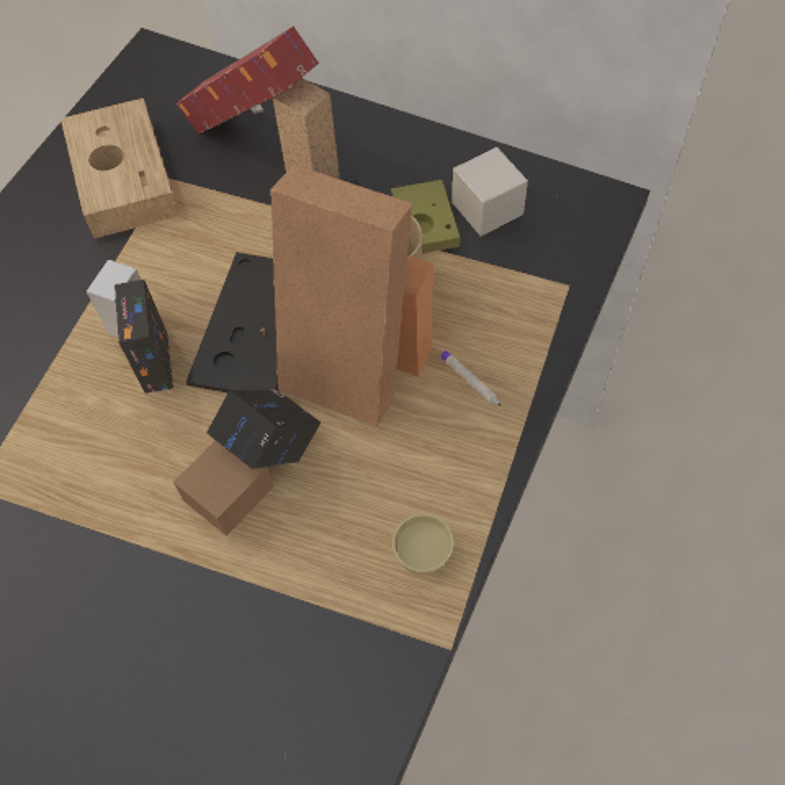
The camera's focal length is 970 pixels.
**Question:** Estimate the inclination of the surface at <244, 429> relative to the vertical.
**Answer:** 53 deg

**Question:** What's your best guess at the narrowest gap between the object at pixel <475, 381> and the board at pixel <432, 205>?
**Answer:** 136 mm

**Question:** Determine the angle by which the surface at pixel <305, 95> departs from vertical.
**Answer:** 90 deg

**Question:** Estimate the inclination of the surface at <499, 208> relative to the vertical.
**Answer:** 0 deg

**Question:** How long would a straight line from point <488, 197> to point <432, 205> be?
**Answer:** 80 mm

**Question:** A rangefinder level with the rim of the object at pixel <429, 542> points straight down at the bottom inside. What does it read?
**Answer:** 12 mm

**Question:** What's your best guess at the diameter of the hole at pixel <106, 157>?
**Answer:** 40 mm

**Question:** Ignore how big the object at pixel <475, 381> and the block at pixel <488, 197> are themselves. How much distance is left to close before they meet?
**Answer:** 162 mm

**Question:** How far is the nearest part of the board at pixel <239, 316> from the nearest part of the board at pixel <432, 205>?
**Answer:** 102 mm

